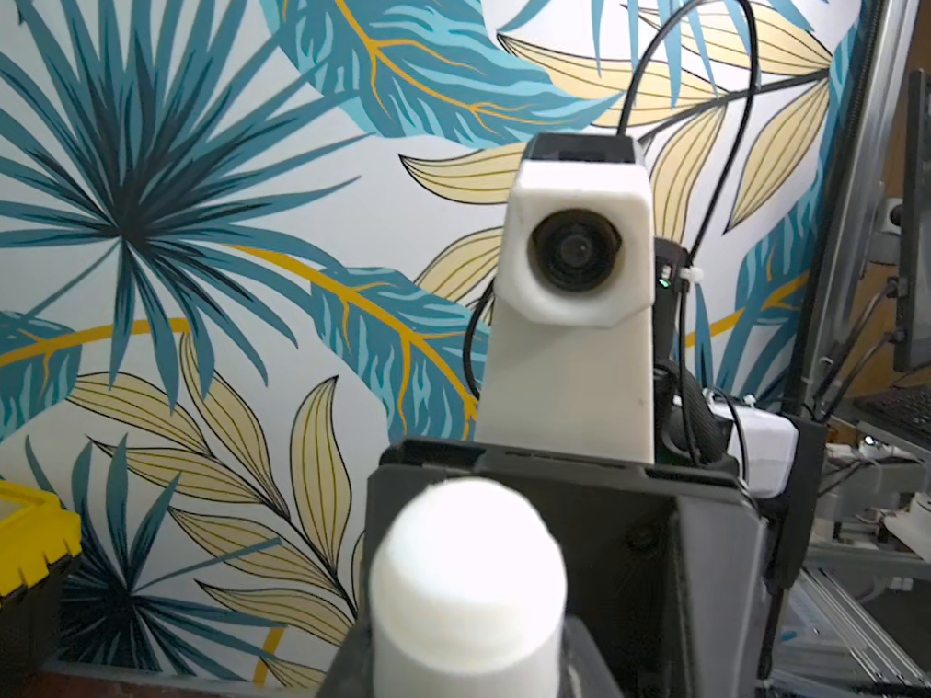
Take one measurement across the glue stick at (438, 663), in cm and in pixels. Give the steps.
True size ≈ 2.1 cm
Opposite edges: (373, 663), (559, 663)
Apparent size = 559 - 373 = 186 px
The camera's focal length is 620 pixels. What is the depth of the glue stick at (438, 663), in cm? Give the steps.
Distance from the camera = focal length · true size / apparent size = 620 · 2.1 / 186 = 7.0 cm
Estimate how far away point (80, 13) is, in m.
0.632
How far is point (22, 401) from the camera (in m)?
0.701
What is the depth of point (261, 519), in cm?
72.5
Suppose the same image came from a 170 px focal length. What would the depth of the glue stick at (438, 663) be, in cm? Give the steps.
Distance from the camera = focal length · true size / apparent size = 170 · 2.1 / 186 = 1.9 cm
